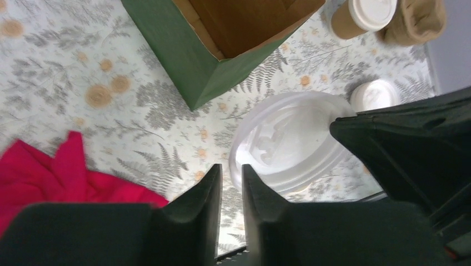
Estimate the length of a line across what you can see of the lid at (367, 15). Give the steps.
Physical size ≈ 7.6 cm
Endpoints: (351, 15), (392, 15)
Size in the image = 392 − 351 = 41 px
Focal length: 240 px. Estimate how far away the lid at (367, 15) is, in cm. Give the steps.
Distance = focal length × physical size / size in the image = 240 × 7.6 / 41 = 44.5 cm
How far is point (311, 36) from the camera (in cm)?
49.8
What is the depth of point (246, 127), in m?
0.151
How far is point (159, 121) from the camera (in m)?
0.423
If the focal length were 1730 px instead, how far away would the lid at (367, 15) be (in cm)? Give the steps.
Distance = focal length × physical size / size in the image = 1730 × 7.6 / 41 = 320.7 cm
